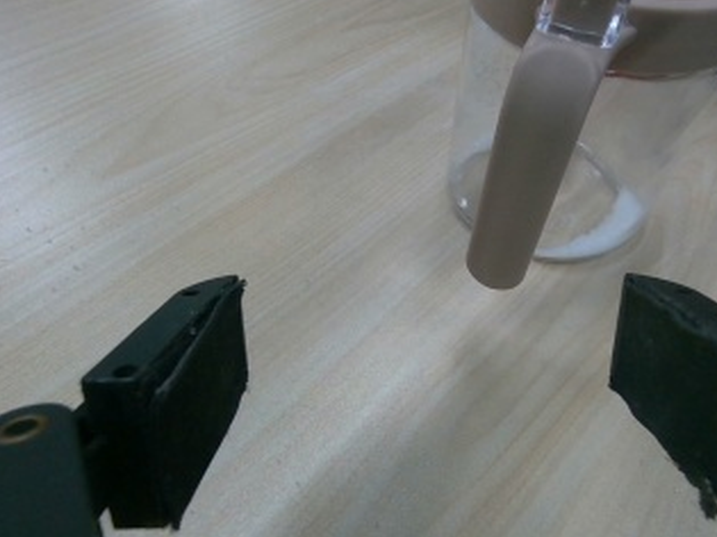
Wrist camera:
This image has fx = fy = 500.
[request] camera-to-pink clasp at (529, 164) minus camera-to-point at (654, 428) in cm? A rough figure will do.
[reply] The pink clasp at (529, 164) sits 3 centimeters further back.
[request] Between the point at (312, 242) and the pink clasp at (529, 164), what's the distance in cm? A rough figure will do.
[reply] About 10 centimeters.
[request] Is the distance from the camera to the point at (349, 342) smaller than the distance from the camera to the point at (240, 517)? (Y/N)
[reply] N
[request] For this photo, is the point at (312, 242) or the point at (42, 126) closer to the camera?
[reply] That's the point at (312, 242).
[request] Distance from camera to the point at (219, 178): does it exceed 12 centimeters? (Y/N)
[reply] Y
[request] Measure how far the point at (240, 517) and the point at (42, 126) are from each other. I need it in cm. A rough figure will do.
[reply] Roughly 20 centimeters in a straight line.
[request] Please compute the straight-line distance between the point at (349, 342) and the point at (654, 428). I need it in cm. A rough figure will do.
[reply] Roughly 10 centimeters.
